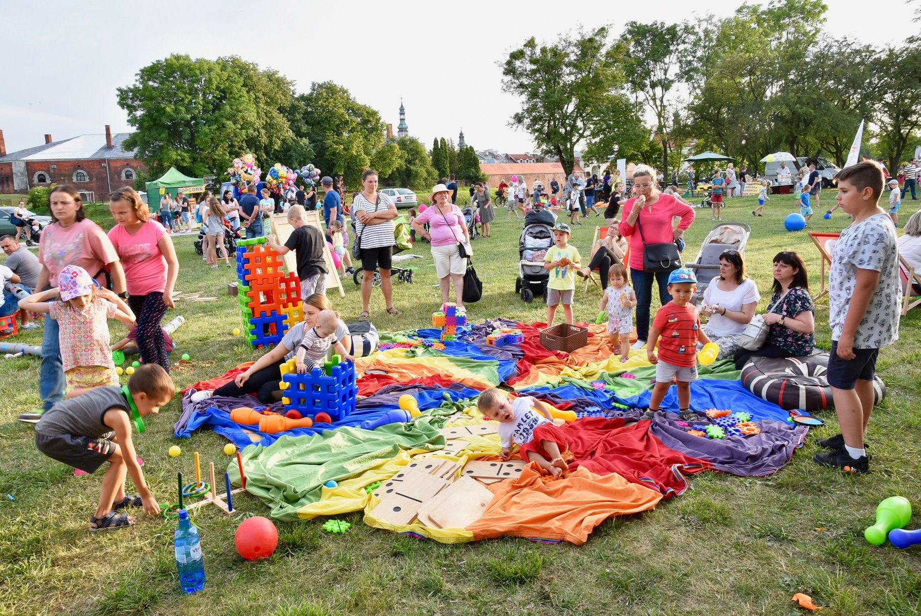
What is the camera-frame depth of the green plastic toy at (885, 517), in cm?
326.6
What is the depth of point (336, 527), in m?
3.71
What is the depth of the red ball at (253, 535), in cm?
337.3
